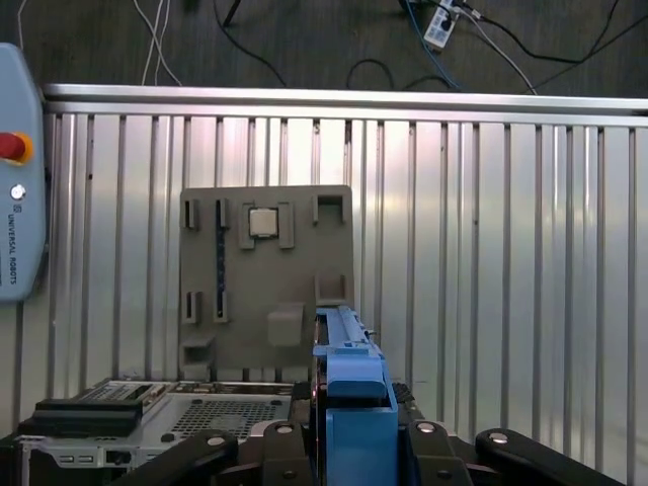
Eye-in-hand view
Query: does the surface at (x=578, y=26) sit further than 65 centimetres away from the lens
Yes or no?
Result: yes
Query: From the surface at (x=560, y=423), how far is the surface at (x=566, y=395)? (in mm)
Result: ~36 millimetres
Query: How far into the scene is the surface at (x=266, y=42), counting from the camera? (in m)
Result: ~1.337 metres
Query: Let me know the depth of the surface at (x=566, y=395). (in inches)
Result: ~19.5 inches
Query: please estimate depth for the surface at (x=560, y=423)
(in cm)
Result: ~49.5 centimetres
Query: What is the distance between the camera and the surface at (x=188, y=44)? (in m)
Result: ~1.338 metres
